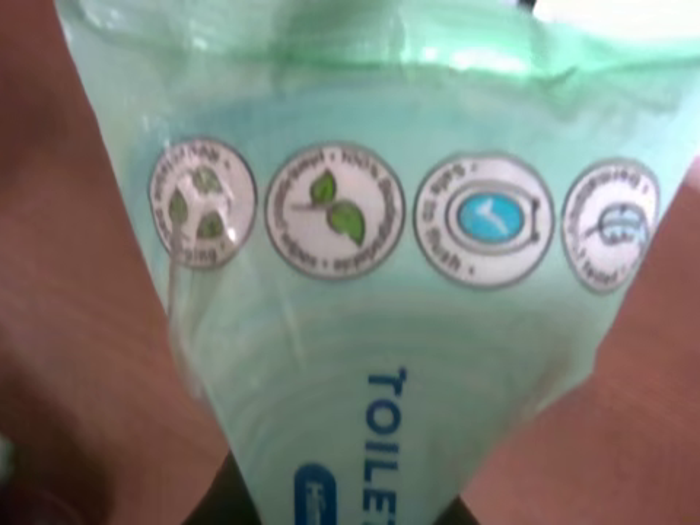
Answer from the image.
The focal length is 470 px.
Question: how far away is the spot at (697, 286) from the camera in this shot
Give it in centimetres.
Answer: approx. 26.1 cm

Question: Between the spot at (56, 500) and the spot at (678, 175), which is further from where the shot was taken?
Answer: the spot at (678, 175)

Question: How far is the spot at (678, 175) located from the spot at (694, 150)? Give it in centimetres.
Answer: approx. 2.2 cm

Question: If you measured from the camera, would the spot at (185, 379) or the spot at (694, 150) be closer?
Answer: the spot at (185, 379)

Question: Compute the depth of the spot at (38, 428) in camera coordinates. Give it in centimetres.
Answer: approx. 19.3 cm

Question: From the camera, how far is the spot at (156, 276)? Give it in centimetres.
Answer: approx. 21.6 cm

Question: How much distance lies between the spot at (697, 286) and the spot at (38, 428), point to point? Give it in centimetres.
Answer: approx. 33.0 cm

